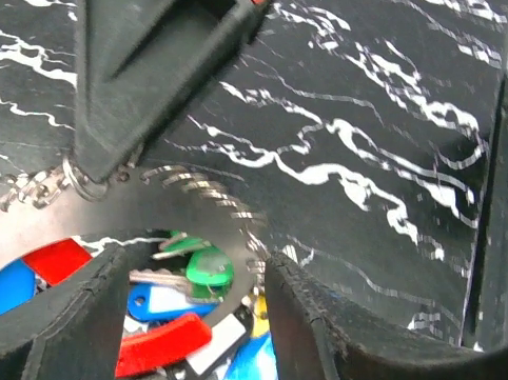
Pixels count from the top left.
If the red segment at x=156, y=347 is the target, which direction of camera turn would correct the aim, left or right? -> left
Measured horizontally, which side edge of the photo is a shorter distance from the red segment: right or left? -> left
